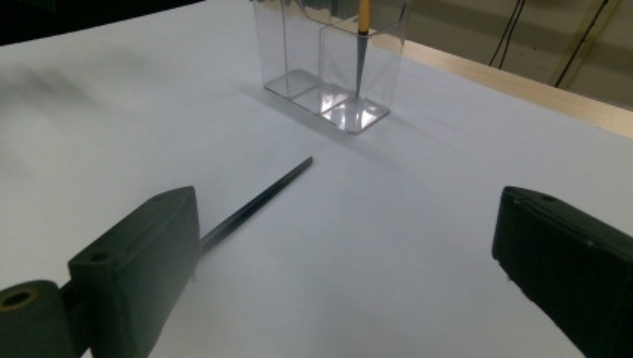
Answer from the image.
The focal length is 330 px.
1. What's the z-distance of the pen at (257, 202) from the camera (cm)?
Looks like 22.0 cm.
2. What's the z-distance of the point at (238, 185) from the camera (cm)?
Looks like 23.5 cm.
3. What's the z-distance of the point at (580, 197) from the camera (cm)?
Looks like 22.8 cm.
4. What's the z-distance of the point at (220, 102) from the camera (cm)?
Looks like 31.7 cm.
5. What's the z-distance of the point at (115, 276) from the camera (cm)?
Looks like 5.4 cm.
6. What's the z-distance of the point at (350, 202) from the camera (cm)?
Looks like 22.5 cm.
